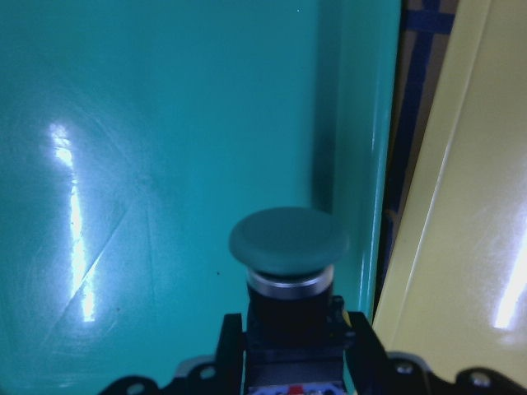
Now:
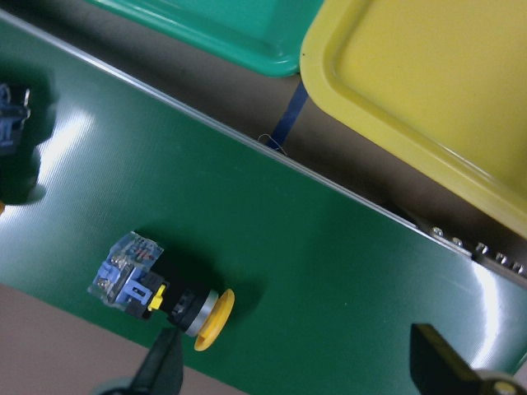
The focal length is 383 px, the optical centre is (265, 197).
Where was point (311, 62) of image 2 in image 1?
out of view
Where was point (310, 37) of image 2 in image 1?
out of view
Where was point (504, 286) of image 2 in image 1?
out of view
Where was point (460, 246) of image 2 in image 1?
out of view
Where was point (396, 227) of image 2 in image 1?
out of view
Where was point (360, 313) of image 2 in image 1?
out of view
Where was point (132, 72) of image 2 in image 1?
out of view
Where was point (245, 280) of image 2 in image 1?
out of view
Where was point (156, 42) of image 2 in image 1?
out of view
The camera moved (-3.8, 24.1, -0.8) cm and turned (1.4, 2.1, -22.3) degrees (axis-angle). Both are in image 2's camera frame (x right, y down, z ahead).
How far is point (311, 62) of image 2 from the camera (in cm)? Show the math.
Match in image 1: out of view, so can't triangulate
Estimated depth ≈ 23.9 cm
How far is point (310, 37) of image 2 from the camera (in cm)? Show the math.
Match in image 1: out of view, so can't triangulate
Estimated depth ≈ 23.6 cm
